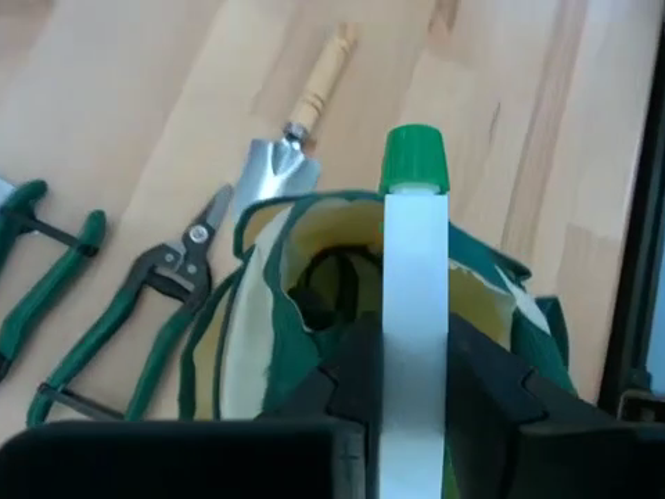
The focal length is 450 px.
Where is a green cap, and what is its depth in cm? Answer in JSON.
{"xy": [413, 160], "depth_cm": 10.1}
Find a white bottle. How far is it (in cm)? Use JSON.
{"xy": [416, 348], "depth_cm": 9.3}
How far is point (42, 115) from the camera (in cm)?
27.2
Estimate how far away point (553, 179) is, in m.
0.330
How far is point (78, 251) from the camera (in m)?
0.249
